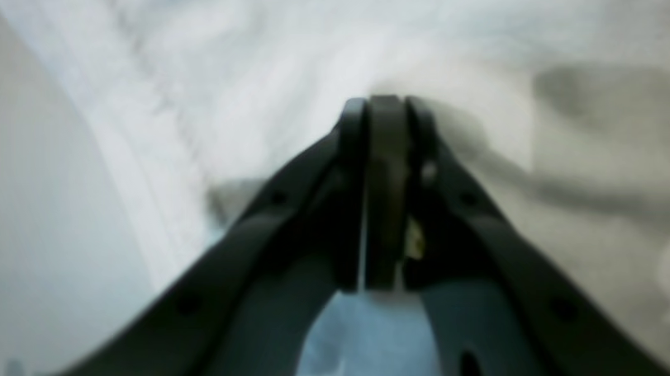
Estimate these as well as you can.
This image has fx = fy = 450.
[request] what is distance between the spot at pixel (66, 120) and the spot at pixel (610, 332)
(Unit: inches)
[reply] Roughly 5.2 inches.
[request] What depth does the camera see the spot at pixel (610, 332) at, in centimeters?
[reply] Roughly 5.8 centimeters.
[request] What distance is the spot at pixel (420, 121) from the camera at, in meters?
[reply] Roughly 0.098 meters.
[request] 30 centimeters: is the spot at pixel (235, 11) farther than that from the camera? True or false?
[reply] False.
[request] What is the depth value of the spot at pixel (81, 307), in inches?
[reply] Roughly 5.2 inches.
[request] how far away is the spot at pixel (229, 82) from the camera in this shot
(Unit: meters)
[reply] Roughly 0.123 meters.
